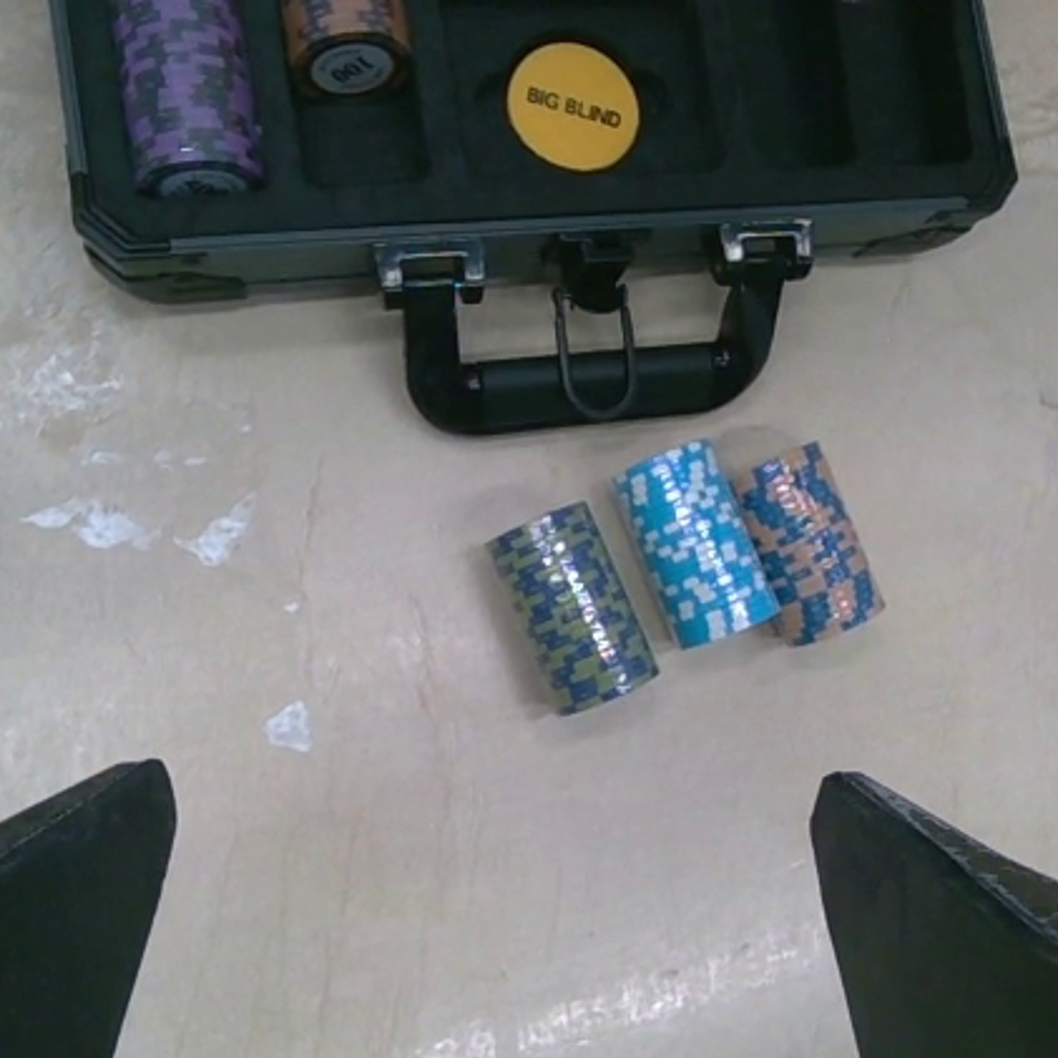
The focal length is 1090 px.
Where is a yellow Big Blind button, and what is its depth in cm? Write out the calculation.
Location: (571, 94)
Endpoints: (508, 106), (637, 106)
Span in pixels = 637 − 508 = 129 px
Actual span ≈ 4.7 cm
Depth = focal length × actual span ÷ span in pixels = 1090 × 4.7 ÷ 129 = 39.7 cm
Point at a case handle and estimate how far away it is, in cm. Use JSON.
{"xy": [637, 383], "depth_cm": 39.0}
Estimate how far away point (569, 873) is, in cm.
39.6
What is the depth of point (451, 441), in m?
0.398
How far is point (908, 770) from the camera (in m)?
0.434
